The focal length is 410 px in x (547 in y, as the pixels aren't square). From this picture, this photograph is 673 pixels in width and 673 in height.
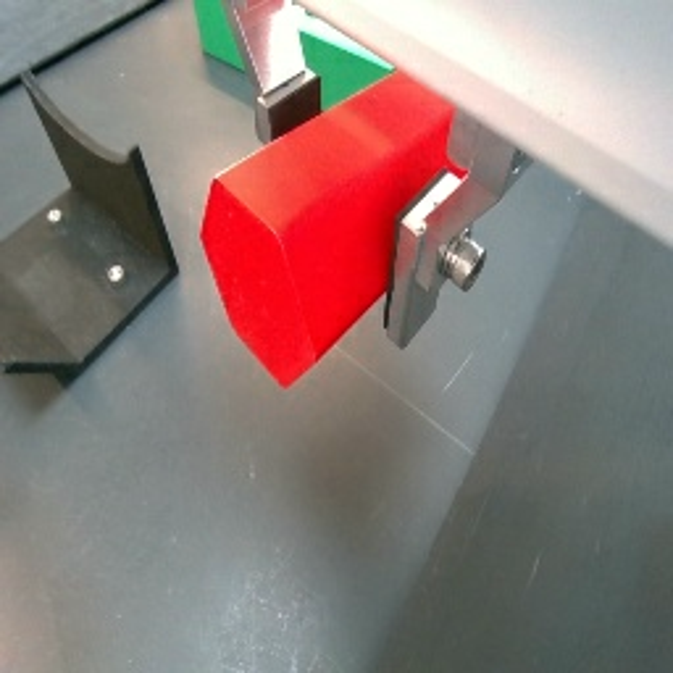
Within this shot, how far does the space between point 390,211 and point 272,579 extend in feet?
0.450

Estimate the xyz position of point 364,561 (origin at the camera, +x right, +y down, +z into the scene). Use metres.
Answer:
(0.017, 0.079, 0.192)

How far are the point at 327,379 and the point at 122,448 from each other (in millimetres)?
116

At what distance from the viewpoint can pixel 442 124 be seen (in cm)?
13.9

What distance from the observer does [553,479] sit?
16.5cm

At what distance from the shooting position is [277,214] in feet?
0.358

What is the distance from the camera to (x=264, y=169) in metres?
0.120

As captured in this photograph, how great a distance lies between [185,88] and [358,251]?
35.0 cm

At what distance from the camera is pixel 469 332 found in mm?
253

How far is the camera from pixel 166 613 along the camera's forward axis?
0.184 m

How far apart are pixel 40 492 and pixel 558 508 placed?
9.63 inches

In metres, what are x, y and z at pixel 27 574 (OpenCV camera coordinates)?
(-0.143, 0.085, 0.193)

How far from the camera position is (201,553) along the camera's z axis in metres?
0.196

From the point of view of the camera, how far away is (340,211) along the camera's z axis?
0.115 m

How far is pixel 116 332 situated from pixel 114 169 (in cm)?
7.4

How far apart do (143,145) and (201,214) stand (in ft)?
0.312

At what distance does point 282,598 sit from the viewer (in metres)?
0.186

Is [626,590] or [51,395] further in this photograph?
[51,395]

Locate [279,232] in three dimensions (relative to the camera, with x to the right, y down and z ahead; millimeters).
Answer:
(-13, -20, 106)

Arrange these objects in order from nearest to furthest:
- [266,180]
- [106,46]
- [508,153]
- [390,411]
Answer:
1. [508,153]
2. [266,180]
3. [390,411]
4. [106,46]

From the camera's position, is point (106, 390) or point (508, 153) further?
point (106, 390)

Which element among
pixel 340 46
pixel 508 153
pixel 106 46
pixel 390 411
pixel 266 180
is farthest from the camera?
pixel 106 46

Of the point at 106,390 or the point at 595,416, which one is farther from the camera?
the point at 106,390
